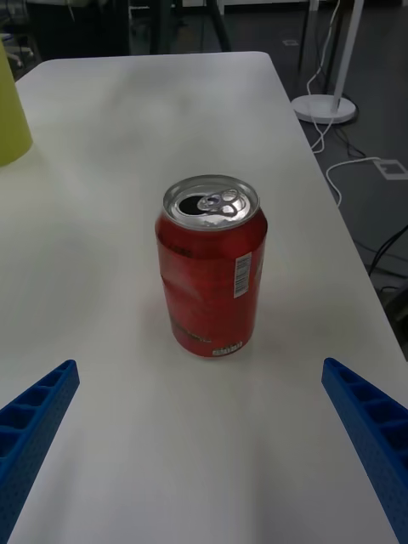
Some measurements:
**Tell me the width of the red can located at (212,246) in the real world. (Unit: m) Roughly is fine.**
The real-world width of the red can located at (212,246) is close to 0.06 m.

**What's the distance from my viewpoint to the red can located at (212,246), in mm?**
The range from the camera to the red can located at (212,246) is 173 mm.

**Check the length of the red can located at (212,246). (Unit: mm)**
The real-world length of the red can located at (212,246) comes to approximately 127 mm.

